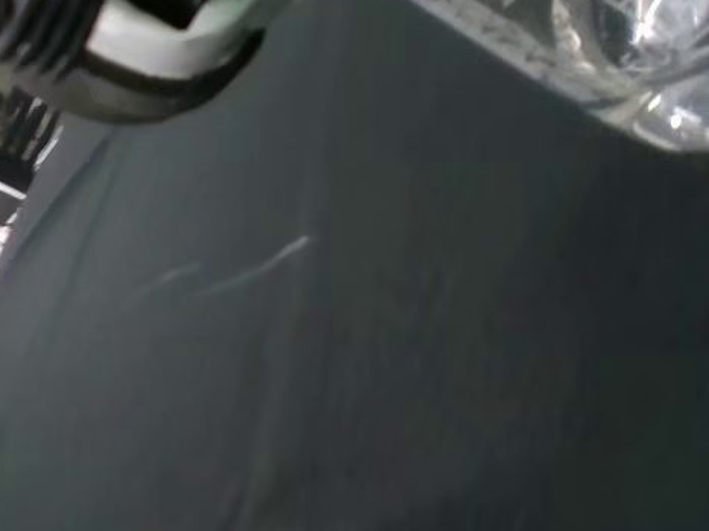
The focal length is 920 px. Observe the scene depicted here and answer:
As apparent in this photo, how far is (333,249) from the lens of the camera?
0.771ft

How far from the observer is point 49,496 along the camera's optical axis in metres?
0.332

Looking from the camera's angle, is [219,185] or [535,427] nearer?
[535,427]

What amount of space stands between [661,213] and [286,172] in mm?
161

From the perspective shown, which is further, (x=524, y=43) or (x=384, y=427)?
(x=384, y=427)

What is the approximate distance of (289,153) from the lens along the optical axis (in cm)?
29.5

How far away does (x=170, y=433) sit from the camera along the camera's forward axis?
10.53 inches

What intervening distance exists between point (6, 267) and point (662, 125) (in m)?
0.616

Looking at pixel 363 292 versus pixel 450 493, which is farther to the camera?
pixel 363 292

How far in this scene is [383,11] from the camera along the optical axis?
0.284 meters

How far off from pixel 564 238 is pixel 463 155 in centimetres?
4.7

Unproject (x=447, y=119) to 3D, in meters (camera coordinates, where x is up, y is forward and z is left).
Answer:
(0.034, 0.217, -0.022)

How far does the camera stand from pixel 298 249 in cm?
25.4

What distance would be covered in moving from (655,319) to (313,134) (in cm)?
16.5

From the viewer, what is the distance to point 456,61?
8.91 inches

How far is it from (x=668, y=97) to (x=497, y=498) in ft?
0.223

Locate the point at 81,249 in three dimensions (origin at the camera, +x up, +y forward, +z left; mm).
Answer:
(9, 493, 147)

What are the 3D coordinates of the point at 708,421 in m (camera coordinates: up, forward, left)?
(-0.020, 0.122, -0.045)

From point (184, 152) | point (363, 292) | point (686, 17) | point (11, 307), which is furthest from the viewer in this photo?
point (11, 307)

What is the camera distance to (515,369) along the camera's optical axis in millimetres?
157

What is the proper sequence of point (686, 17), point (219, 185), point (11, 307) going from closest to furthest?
point (686, 17) → point (219, 185) → point (11, 307)

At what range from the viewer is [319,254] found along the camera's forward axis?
0.788 ft
